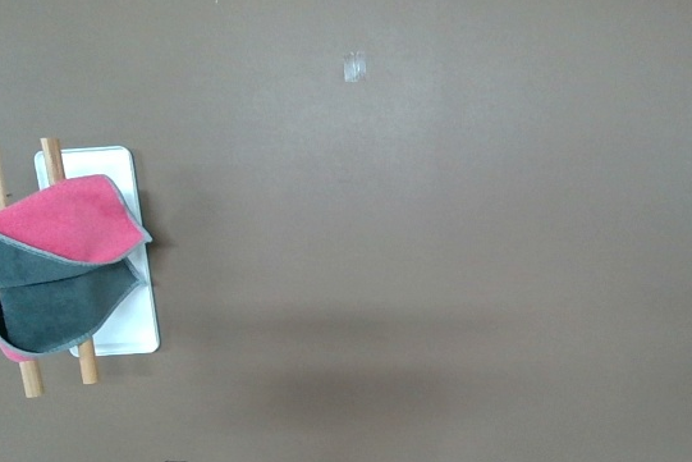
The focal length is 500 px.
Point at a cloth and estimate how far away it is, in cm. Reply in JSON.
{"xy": [55, 248], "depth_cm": 45.5}
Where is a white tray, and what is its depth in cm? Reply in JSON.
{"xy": [129, 332], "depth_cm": 58.7}
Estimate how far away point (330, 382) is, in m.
0.607
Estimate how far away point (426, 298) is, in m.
0.588
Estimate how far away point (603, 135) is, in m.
0.554
